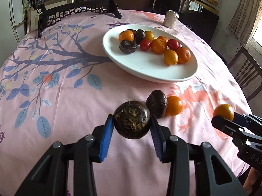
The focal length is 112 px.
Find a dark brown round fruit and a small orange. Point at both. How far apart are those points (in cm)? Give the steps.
Dark brown round fruit: pixel (132, 122), depth ≈ 10.6 cm
Small orange: pixel (174, 105), depth ≈ 17.1 cm
Difference across the image ≈ 6.9 cm
Depth difference = 17.1 − 10.6 = 6.5 cm
Total distance = √(difference across the image² + depth difference²) = √(6.9² + 6.5²) = 9.5 cm
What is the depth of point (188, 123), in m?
0.185
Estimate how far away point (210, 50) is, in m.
0.400
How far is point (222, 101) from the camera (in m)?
0.225
